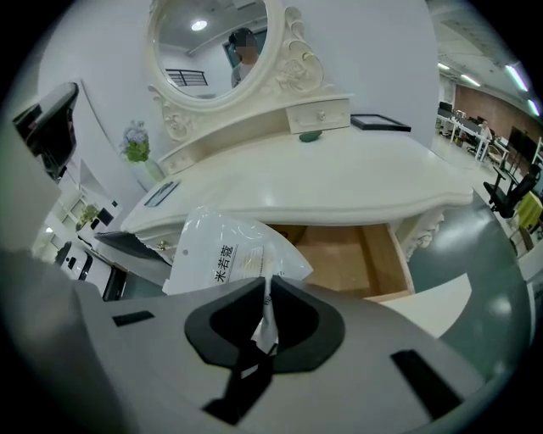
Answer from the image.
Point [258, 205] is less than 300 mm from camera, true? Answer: yes
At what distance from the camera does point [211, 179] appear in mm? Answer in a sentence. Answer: The camera is 268 mm from point [211, 179].
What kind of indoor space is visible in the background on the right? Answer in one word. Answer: Office
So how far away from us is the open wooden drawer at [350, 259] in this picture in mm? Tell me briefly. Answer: Roughly 198 mm from the viewpoint.
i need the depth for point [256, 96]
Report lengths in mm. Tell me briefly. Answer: Somewhere near 339 mm.
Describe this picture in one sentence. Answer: A gripper holds a white plastic bag with black printed characters in front of a white vanity table that has an open drawer and a mirror.
